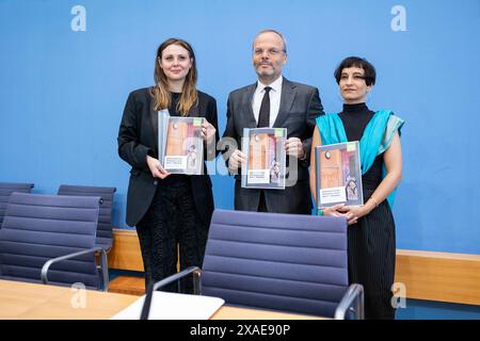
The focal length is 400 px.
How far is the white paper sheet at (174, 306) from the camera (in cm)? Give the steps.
Edge pixels: (110, 318), (224, 301)
True size ≈ 35.3 cm
Size in pixels = √((224 − 110)² + (318 − 301)²) = 115 px
Distance = focal length × true size / size in pixels = 400 × 35.3 / 115 = 122.8 cm
